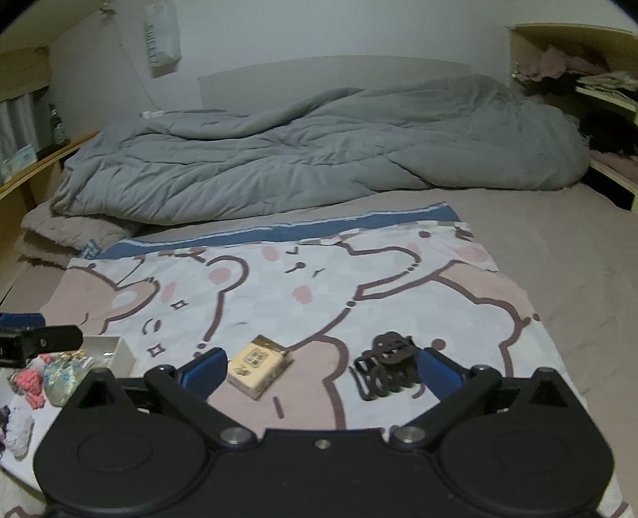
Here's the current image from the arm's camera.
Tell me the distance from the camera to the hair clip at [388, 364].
Approx. 30 centimetres
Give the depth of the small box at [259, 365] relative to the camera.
Approx. 34 centimetres
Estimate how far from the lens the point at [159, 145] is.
Approx. 79 centimetres
